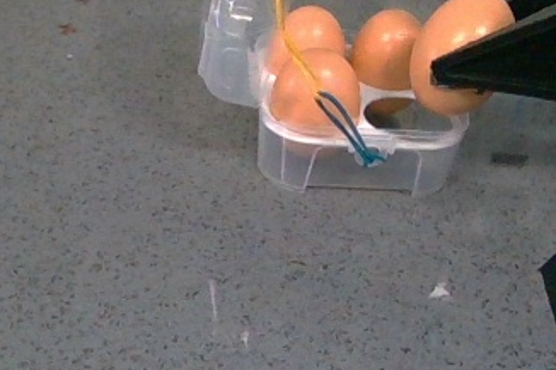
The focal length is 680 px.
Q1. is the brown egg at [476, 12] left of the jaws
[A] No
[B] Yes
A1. A

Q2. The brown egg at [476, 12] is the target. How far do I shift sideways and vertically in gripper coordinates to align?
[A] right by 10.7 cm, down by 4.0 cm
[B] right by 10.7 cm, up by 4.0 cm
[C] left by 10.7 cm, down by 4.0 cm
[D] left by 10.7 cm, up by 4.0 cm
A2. A

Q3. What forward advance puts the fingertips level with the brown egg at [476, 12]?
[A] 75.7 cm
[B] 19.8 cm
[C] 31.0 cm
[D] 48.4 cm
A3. B

